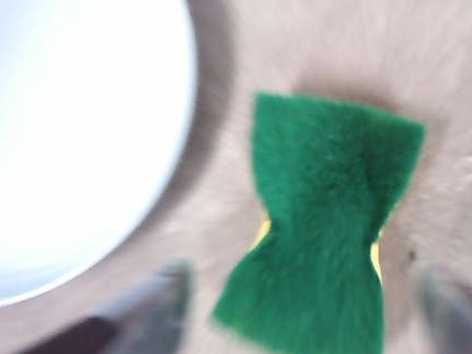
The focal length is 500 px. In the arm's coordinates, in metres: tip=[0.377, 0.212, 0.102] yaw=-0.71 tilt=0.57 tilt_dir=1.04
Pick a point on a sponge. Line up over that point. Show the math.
Sponge: pixel (335, 161)
Spot straight below the gripper: (320, 269)
Offset right in the image ≈ 0.006 m
Offset up in the image ≈ 0.039 m
Image right, in the arm's axes = (cos(yaw), sin(yaw)) = (cos(-0.71), sin(-0.71)) = (0.758, -0.652)
Image up, in the arm's axes = (-sin(yaw), cos(yaw)) = (0.652, 0.758)
Move = offset right · image right + offset up · image up = 0.006 · (0.758, -0.652) + 0.039 · (0.652, 0.758) = (0.030, 0.026) m
Target = tip + move = (0.377, 0.212) + (0.030, 0.026) = (0.407, 0.238) m
Length of the move = √(0.030² + 0.026²) = 0.040 m
Lined up before moving (within 0.02 m)? 0.040 ≥ 0.02, so no
